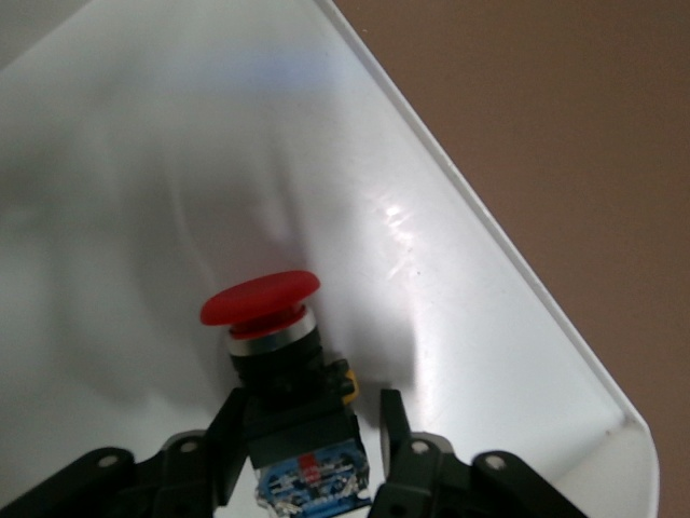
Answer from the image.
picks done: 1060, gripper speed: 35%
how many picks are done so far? 1060 picks are done so far.
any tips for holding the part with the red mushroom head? Grip it by the dark body below the metal collar and avoid pressing the red cap.
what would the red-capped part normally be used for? Stopping a machine in an emergency
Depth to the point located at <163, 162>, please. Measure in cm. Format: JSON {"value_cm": 14.8}
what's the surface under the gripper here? Inside of a glossy white bin or tray
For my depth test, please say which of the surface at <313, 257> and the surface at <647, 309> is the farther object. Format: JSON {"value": "surface at <647, 309>"}
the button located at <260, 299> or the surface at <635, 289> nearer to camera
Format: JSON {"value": "button located at <260, 299>"}
